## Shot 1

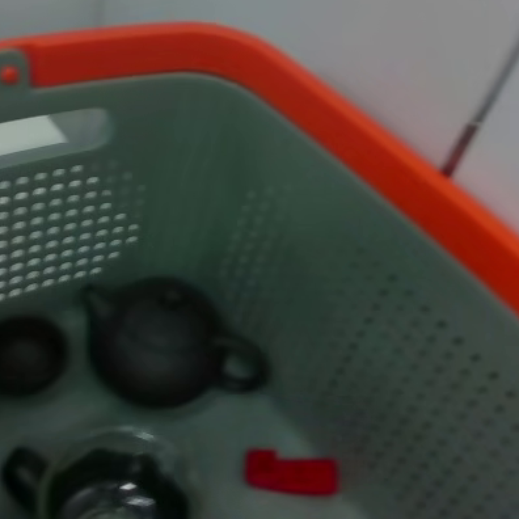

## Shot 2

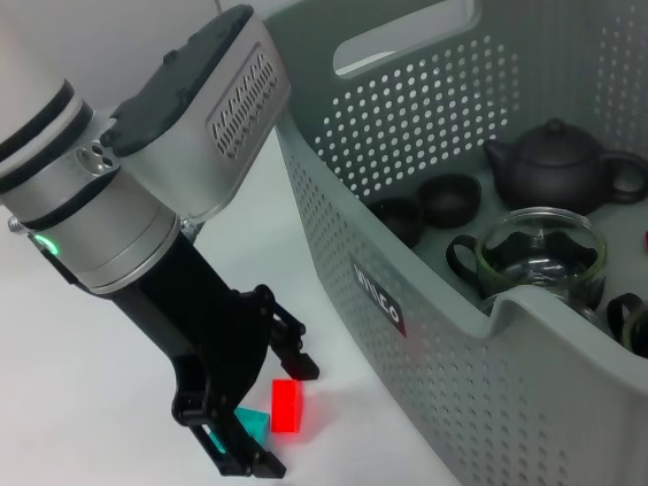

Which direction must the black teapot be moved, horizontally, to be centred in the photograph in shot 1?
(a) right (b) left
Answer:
a
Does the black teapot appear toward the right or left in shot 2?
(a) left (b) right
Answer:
b
